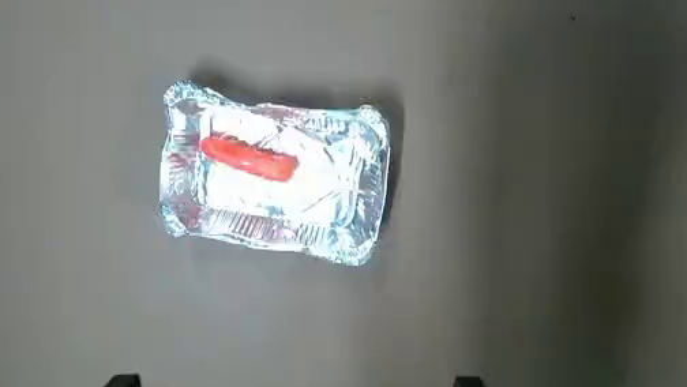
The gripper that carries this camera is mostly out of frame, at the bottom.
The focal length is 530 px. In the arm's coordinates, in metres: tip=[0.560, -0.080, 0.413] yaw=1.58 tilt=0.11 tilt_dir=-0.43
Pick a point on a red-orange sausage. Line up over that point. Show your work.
Red-orange sausage: at (270, 165)
Going straight down, the gripper lands at: (346, 174)
Offset right in the image ~ -0.078 m
Offset up in the image ~ 0.011 m
Image right, in the arm's axes = (cos(yaw), sin(yaw)) = (cos(1.58), sin(1.58)) = (-0.009, 1.000)
Image up, in the arm's axes = (-sin(yaw), cos(yaw)) = (-1.000, -0.009)
Move = offset right * image right + offset up * image up = -0.078 * (-0.009, 1.000) + 0.011 * (-1.000, -0.009) = (-0.010, -0.078) m
Target = tip + move = (0.560, -0.080) + (-0.010, -0.078) = (0.550, -0.158) m
Distance to move = sqrt((-0.010)**2 + (-0.078)**2) = 0.079 m
Lined up already (within 0.02 m)? 0.079 >= 0.02, so no
